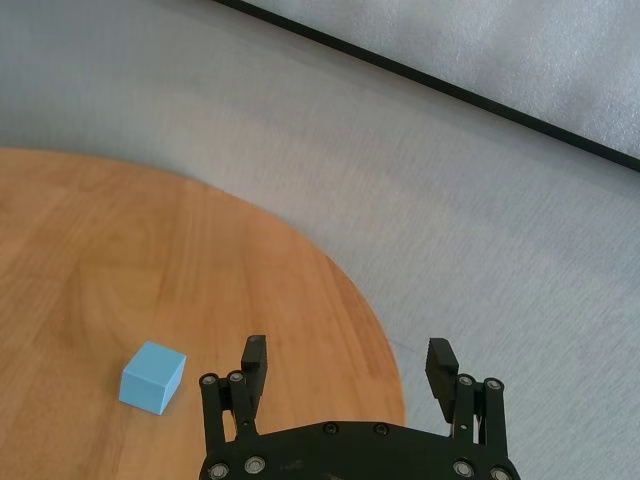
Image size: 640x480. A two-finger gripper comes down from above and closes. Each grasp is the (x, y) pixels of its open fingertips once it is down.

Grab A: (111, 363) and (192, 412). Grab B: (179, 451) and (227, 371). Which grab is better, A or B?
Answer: A

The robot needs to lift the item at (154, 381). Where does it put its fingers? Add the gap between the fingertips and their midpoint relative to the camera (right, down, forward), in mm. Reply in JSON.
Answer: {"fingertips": [[116, 372], [189, 400]], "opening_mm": 54, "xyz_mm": [-117, 100, 274]}

